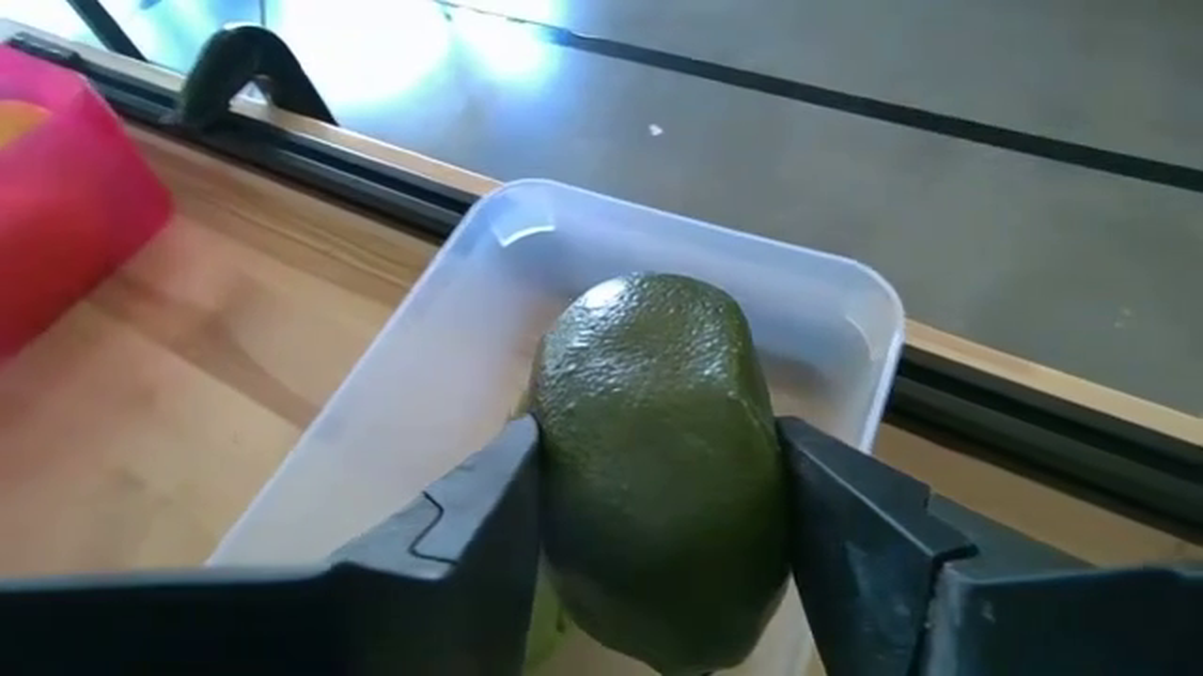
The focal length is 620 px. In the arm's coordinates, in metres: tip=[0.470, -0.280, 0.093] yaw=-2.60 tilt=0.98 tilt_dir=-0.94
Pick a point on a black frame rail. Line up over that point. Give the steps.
Black frame rail: pixel (1121, 462)
Spot straight below the gripper: (671, 445)
Error right in the picture ≈ 0.126 m
Error up in the picture ≈ 0.023 m (as if seen from straight overhead; perspective puts the point's pixel below the landing spot)
Picture right, in the arm's axes = (cos(yaw), sin(yaw)) = (cos(-2.60), sin(-2.60)) = (-0.857, -0.516)
Picture up, in the arm's axes = (-sin(yaw), cos(yaw)) = (0.516, -0.857)
Move = error right × picture right + error up × picture up = 0.126 × (-0.857, -0.516) + 0.023 × (0.516, -0.857) = (-0.096, -0.085) m
Target = tip + move = (0.470, -0.280) + (-0.096, -0.085) = (0.374, -0.365) m
Distance to move = √((-0.096)² + (-0.085)²) = 0.128 m
Lined up to begin with (within 0.02 m)? 0.128 ≥ 0.02, so no
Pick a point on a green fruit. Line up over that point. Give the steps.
Green fruit: pixel (662, 513)
Spot straight below the gripper: (671, 445)
Error right in the picture ≈ -0.001 m
Error up in the picture ≈ -0.018 m
Picture right, in the arm's axes = (cos(yaw), sin(yaw)) = (cos(-2.60), sin(-2.60)) = (-0.857, -0.516)
Picture up, in the arm's axes = (-sin(yaw), cos(yaw)) = (0.516, -0.857)
Move = error right × picture right + error up × picture up = -0.001 × (-0.857, -0.516) + (-0.018) × (0.516, -0.857) = (-0.008, 0.016) m
Target = tip + move = (0.470, -0.280) + (-0.008, 0.016) = (0.462, -0.264) m
Distance to move = √((-0.008)² + 0.016²) = 0.018 m
Lined up to begin with (within 0.02 m)? 0.018 < 0.02, so yes
